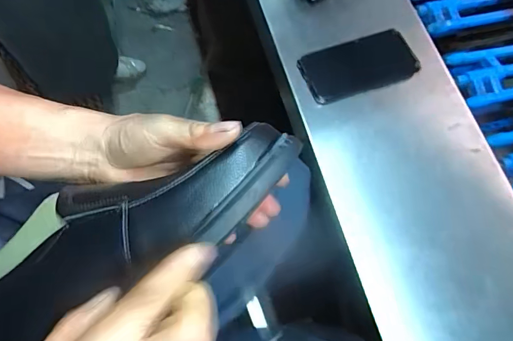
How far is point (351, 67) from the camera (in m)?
0.555
